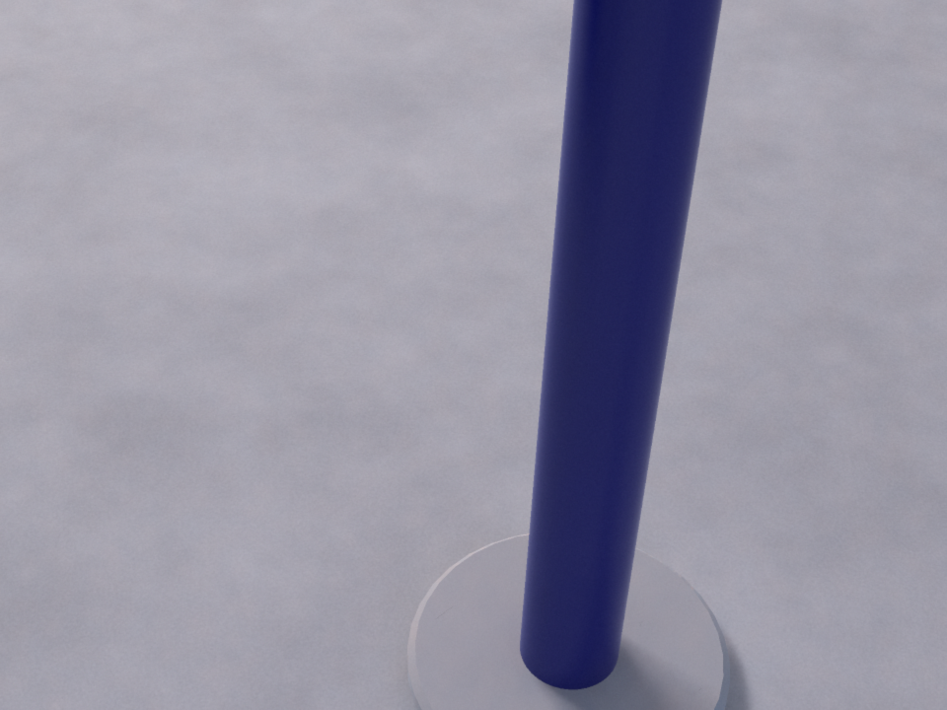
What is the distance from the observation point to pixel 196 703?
36.6cm

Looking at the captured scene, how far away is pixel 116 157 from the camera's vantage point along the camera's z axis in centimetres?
54.7

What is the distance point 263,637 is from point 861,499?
178 mm

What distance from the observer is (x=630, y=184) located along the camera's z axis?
261 mm

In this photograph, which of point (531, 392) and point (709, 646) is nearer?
point (709, 646)

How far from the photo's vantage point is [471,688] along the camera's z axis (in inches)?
14.27

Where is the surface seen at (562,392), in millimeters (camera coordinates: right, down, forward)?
(19, 8, 301)

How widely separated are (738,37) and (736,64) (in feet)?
0.076

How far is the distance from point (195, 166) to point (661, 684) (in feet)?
0.920

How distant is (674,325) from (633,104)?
23.8 centimetres

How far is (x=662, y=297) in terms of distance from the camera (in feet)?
0.928

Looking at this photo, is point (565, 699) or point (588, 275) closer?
point (588, 275)

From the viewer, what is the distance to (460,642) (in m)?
0.373

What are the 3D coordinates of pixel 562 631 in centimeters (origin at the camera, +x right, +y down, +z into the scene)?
(2.1, 6.7, 34.8)

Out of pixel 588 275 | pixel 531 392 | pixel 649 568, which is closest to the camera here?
pixel 588 275

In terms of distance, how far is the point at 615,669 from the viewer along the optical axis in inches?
14.50

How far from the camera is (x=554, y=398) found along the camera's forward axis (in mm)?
304

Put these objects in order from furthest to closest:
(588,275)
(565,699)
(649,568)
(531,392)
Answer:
(531,392)
(649,568)
(565,699)
(588,275)

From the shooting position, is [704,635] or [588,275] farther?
[704,635]

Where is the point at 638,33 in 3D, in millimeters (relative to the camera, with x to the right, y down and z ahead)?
(28, -54, 241)

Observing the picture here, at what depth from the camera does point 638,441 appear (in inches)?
12.15

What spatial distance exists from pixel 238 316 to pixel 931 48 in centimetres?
33.5

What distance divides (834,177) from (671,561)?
209 mm
